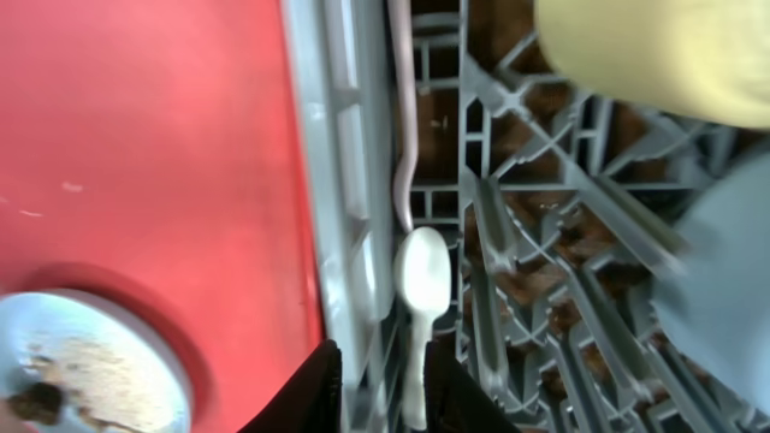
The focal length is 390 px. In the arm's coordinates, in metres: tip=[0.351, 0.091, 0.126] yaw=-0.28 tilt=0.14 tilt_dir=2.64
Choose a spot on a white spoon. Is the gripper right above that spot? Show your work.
White spoon: at (424, 265)
Spot straight below the gripper: (412, 205)
Gap right in the picture ≈ 0.007 m
Gap up in the picture ≈ -0.024 m
Picture right, in the arm's axes = (cos(yaw), sin(yaw)) = (cos(-0.28), sin(-0.28)) = (0.961, -0.276)
Picture up, in the arm's axes = (-sin(yaw), cos(yaw)) = (0.276, 0.961)
Move = gap right × picture right + gap up × picture up = 0.007 × (0.961, -0.276) + (-0.024) × (0.276, 0.961) = (0.000, -0.025) m
Goal = tip + move = (0.351, 0.091) + (0.000, -0.025) = (0.351, 0.066) m
Length of the move = √(0.000² + (-0.025)²) = 0.025 m
Lined up (within 0.02 m)? 0.025 ≥ 0.02, so no
